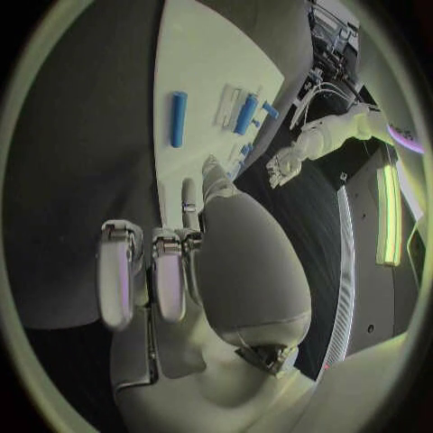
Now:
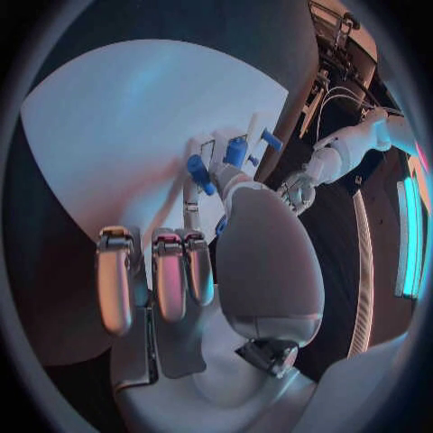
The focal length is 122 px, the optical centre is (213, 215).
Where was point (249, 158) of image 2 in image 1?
[253, 120]
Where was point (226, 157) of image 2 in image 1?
[244, 104]
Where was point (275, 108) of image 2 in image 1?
[273, 88]
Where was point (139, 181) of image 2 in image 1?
[195, 93]
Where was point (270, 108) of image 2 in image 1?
[270, 86]
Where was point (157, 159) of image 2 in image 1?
[208, 84]
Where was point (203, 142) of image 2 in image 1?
[234, 87]
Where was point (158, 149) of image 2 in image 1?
[211, 78]
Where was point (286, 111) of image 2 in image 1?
[281, 94]
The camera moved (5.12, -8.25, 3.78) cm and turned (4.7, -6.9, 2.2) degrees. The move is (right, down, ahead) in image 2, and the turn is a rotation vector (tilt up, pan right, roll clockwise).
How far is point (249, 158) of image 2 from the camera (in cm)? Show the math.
Match in image 1: (253, 120)
Lens distortion: too large to triangulate
Depth by eye ≈ 22.3 cm
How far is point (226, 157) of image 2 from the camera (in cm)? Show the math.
Match in image 1: (244, 104)
Lens distortion: too large to triangulate
Depth by eye ≈ 13.3 cm
